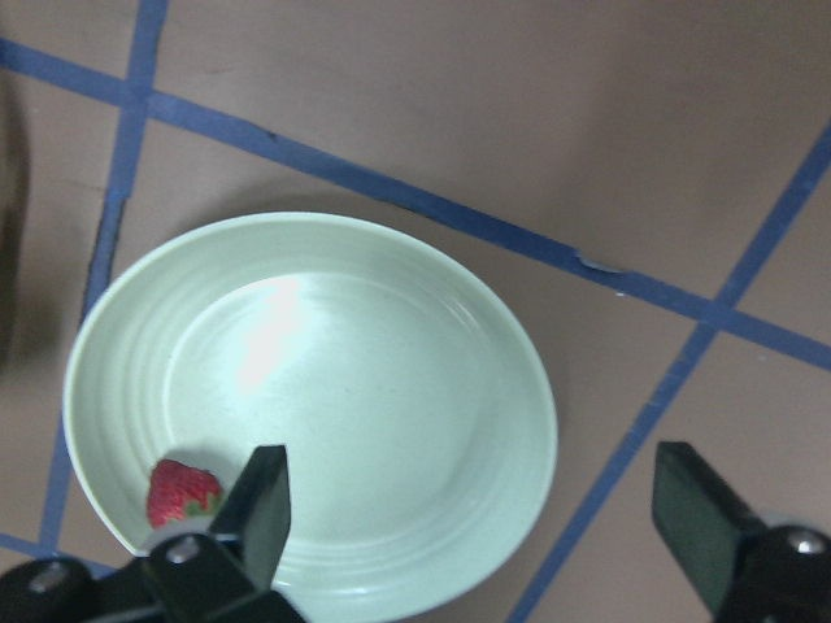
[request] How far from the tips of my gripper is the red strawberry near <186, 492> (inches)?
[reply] 6.1in
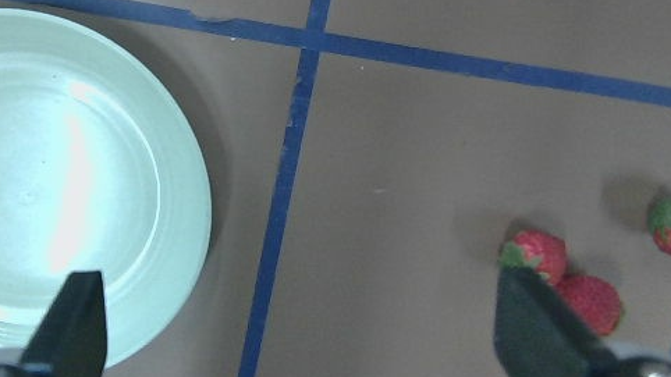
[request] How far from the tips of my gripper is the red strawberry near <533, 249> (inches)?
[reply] 8.7in
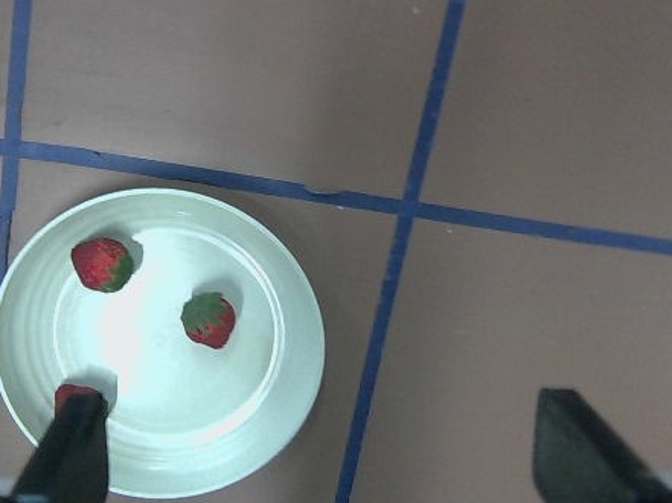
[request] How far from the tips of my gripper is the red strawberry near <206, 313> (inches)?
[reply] 10.5in
